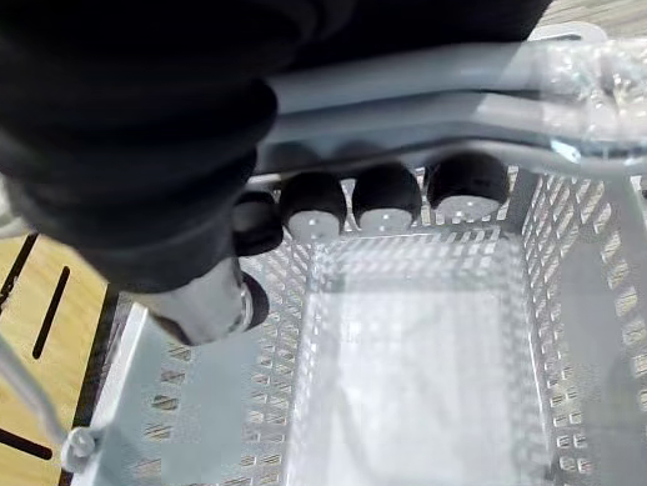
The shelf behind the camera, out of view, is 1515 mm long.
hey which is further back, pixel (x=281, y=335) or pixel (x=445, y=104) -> Pixel (x=281, y=335) is the more distant one.
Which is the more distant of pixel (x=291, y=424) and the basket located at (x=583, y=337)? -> pixel (x=291, y=424)
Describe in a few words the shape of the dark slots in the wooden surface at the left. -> Long and narrow
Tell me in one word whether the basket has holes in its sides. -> Yes
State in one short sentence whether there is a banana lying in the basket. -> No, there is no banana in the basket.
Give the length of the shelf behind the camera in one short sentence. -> The shelf behind the camera is 1515 mm long.
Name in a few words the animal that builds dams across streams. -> The beaver
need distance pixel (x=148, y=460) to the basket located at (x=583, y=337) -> About 9.7 inches.
